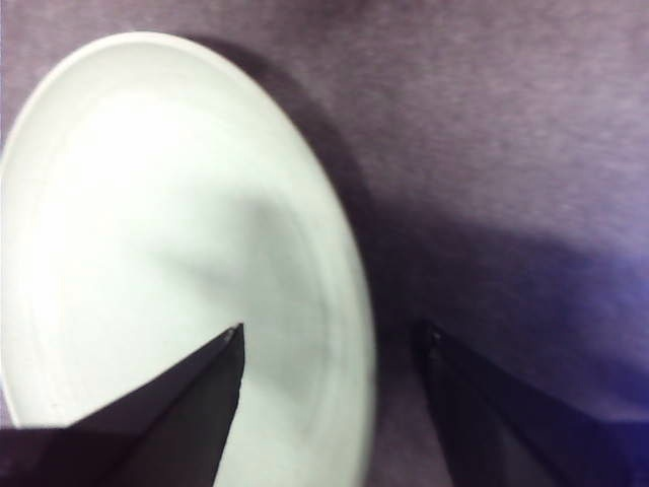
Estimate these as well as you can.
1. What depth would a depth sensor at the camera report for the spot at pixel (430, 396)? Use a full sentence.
The spot at pixel (430, 396) has a depth from the camera of 12.0cm.
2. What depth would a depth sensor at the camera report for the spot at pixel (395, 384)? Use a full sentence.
The spot at pixel (395, 384) has a depth from the camera of 14.0cm.
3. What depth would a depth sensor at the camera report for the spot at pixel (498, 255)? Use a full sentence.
The spot at pixel (498, 255) has a depth from the camera of 12.0cm.
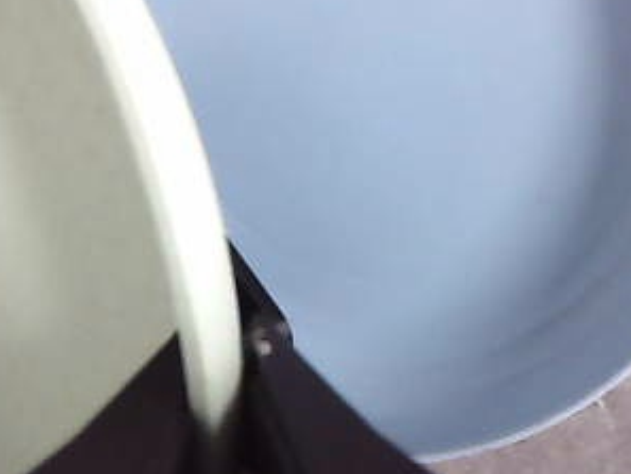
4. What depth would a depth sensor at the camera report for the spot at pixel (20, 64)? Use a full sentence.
The spot at pixel (20, 64) has a depth from the camera of 14.5cm.
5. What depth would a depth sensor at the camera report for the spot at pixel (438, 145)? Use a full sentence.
The spot at pixel (438, 145) has a depth from the camera of 24.3cm.
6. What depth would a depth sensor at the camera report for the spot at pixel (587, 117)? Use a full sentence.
The spot at pixel (587, 117) has a depth from the camera of 22.3cm.
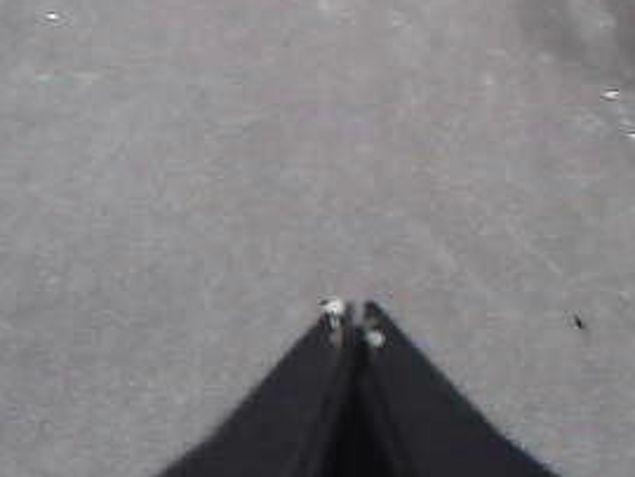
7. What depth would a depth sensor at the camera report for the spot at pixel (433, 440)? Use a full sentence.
The spot at pixel (433, 440) has a depth from the camera of 9.7cm.
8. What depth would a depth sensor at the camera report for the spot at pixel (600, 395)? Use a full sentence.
The spot at pixel (600, 395) has a depth from the camera of 28.7cm.
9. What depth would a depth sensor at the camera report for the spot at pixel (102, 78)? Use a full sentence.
The spot at pixel (102, 78) has a depth from the camera of 40.4cm.
